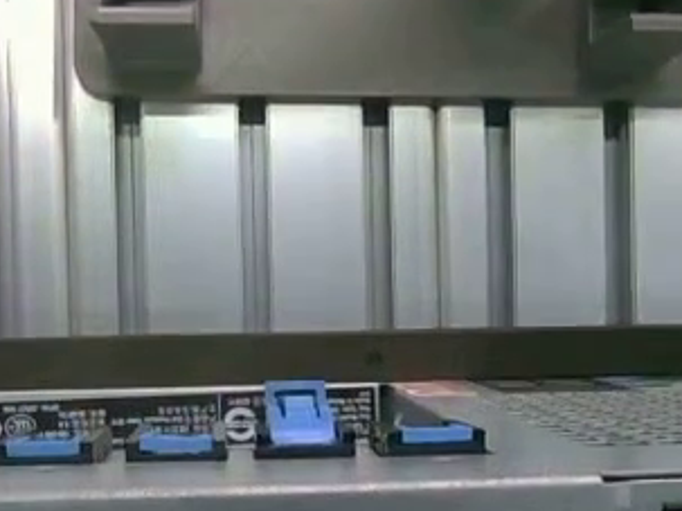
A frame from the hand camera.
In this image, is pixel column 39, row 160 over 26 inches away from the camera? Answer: Nope
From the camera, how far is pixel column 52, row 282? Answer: Around 10.9 inches.
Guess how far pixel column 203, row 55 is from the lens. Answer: Maybe 11.1 inches.
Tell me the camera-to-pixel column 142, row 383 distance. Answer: Close to 10.3 inches.
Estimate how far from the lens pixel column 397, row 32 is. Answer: That's 11.4 inches.
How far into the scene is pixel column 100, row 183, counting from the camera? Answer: The depth is 11.1 inches.
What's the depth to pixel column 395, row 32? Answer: 11.4 inches, roughly.
